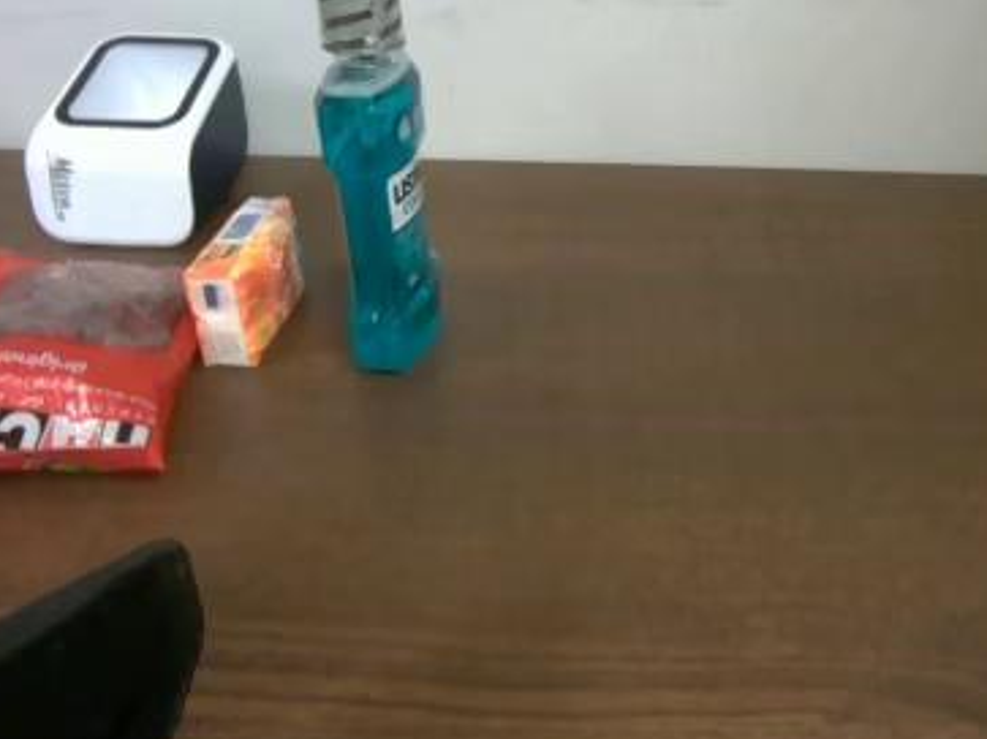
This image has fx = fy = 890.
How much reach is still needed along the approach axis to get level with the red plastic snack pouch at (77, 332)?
approximately 24.2 centimetres

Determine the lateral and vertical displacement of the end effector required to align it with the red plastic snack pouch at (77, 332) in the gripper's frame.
22.5 centimetres to the left, then 10.3 centimetres down

